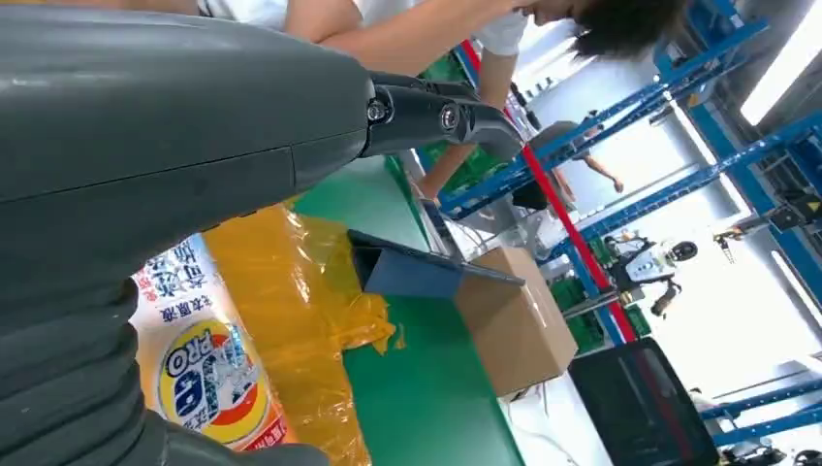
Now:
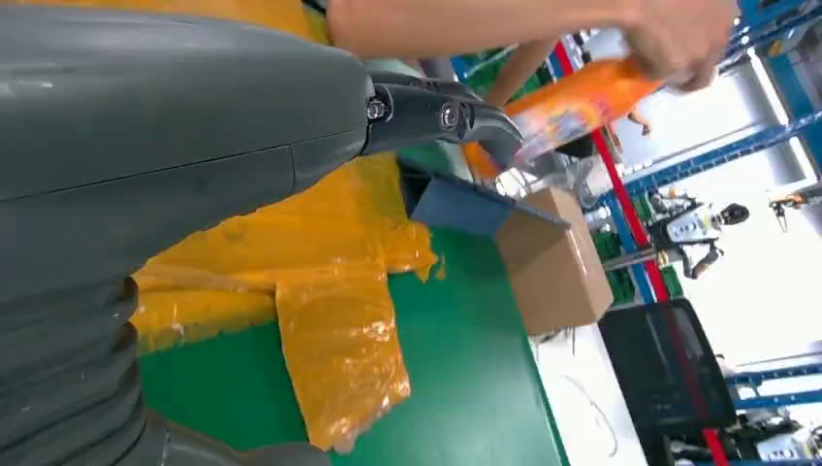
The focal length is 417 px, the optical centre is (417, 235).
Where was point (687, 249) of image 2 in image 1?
[647, 287]
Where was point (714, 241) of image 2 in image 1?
[671, 277]
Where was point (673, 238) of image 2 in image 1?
[633, 277]
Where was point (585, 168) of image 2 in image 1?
[535, 223]
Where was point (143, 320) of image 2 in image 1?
hidden
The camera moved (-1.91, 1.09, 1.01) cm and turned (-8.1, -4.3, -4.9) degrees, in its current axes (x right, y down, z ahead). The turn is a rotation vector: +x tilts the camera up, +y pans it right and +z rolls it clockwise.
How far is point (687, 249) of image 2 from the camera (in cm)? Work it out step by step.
Match in image 1: (647, 287)
Lens distortion: small
With the camera's turn undone = (647, 287) rotated by (8.1, 4.3, 4.9) degrees = (684, 250)
Parallax in x = 684 - 687 = -3 px, too small to triangulate
Depth ≈ 316.8 cm
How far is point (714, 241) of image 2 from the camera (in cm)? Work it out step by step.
Match in image 1: (671, 277)
Lens distortion: small
With the camera's turn undone = (671, 277) rotated by (8.1, 4.3, 4.9) degrees = (711, 242)
Parallax in x = 711 - 714 = -3 px, too small to triangulate
Depth ≈ 307.8 cm
